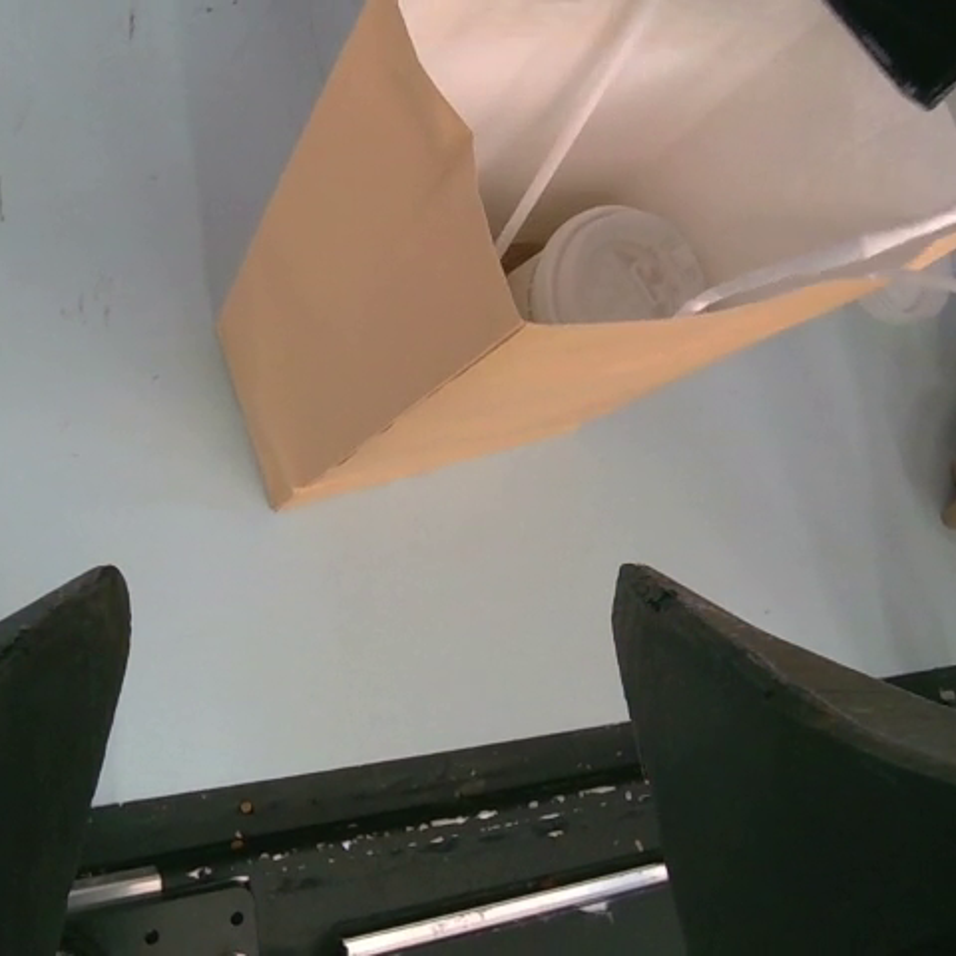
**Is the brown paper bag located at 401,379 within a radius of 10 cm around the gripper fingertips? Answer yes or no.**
No

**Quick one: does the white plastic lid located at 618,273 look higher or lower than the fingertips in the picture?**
Higher

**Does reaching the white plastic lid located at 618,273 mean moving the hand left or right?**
Right

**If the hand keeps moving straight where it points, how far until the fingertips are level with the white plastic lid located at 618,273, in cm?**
About 25.2 cm

